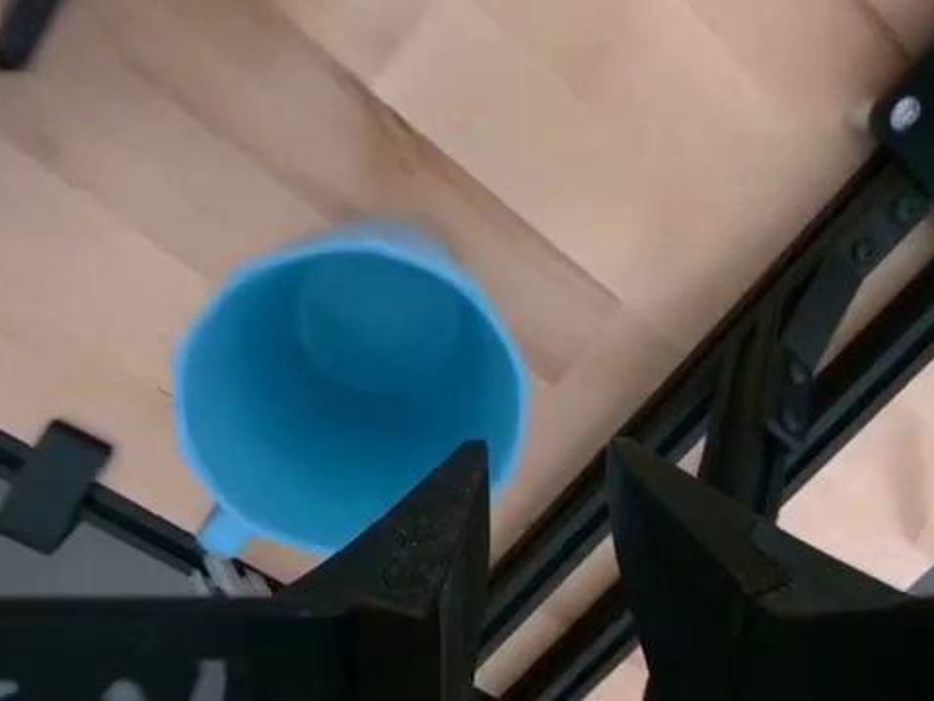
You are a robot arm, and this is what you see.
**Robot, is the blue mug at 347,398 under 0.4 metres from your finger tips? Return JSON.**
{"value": true}

